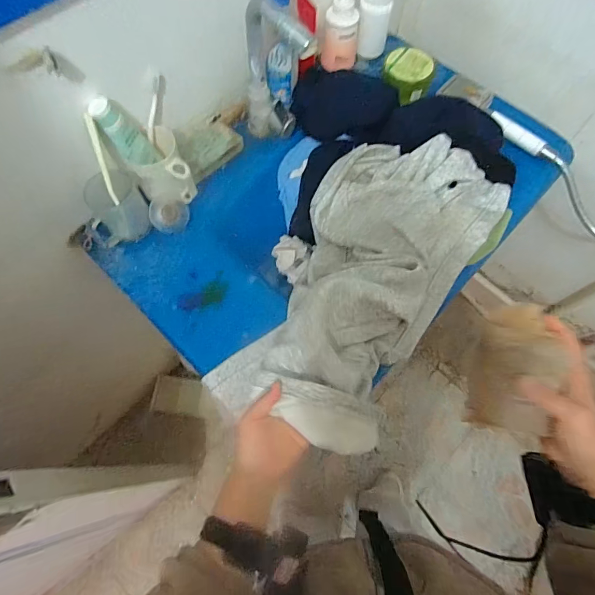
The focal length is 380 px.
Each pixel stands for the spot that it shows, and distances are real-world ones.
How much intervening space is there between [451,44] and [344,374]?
0.806 meters

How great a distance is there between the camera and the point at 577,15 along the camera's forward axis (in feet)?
2.198

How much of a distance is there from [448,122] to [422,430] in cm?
94.3

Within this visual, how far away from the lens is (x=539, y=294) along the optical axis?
45.79 inches

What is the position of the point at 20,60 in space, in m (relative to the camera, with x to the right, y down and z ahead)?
(-0.317, -0.271, 0.441)

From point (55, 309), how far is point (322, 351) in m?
0.650

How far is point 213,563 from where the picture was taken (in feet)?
1.162

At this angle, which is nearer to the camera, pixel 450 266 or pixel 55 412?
pixel 450 266

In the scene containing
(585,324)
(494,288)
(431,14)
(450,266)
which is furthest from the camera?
(494,288)

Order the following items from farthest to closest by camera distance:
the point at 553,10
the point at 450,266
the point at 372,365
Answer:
1. the point at 553,10
2. the point at 450,266
3. the point at 372,365

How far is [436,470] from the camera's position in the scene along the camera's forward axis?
4.007ft

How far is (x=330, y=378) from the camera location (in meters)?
0.471

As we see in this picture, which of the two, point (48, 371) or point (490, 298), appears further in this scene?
point (490, 298)

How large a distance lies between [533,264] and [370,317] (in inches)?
33.32

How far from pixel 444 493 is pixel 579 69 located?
1.145 meters

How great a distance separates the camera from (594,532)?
1.125 ft

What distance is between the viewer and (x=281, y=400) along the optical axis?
0.455 m

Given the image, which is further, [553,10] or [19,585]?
[19,585]

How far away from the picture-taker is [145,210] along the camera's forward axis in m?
0.622

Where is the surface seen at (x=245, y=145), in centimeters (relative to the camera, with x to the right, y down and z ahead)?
(-9.7, -28.6, 72.6)

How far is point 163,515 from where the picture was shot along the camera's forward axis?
1.153m

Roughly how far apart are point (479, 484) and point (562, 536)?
969 mm

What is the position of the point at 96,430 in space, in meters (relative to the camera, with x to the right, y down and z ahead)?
(-0.594, 0.392, 1.135)
